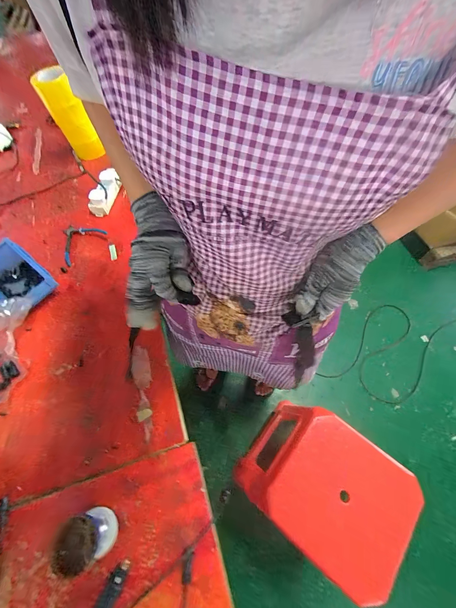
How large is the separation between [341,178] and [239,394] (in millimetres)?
1158

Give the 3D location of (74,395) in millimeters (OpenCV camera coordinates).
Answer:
(-318, 189, 509)

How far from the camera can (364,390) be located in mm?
1226

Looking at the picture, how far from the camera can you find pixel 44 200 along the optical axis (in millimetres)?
803

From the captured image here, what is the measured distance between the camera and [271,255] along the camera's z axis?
277mm

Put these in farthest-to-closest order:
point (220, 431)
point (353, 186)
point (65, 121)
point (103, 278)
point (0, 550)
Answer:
point (220, 431) > point (65, 121) > point (103, 278) > point (0, 550) > point (353, 186)

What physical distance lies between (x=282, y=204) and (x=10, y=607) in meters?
0.672

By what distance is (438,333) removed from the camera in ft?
4.339

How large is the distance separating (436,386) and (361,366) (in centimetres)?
36.7

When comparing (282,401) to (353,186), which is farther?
(282,401)

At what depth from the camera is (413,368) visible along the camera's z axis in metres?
1.267

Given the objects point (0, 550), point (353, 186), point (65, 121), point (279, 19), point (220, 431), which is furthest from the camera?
point (220, 431)

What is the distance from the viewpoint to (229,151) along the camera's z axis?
18.3 cm

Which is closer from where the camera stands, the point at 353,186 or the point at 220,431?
the point at 353,186

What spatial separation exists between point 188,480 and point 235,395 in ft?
2.556

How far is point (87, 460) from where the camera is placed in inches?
18.37

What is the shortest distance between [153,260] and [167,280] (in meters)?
0.029

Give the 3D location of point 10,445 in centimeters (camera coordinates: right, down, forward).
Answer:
(-42.2, 27.5, 47.7)

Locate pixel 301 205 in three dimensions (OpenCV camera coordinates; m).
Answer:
(0.059, -0.080, 0.199)

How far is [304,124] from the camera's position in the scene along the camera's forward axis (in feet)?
0.534

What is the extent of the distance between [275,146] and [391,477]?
781 millimetres

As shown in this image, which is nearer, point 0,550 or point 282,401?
point 0,550

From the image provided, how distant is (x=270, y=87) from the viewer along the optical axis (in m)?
0.153
